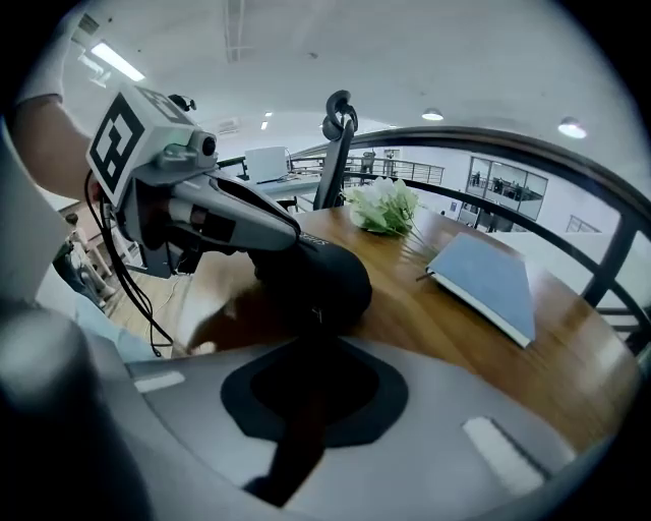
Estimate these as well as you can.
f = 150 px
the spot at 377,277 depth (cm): 18
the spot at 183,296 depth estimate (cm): 16
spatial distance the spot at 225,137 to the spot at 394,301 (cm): 517
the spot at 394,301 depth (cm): 15
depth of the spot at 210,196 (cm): 9
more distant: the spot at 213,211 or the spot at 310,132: spot at 310,132
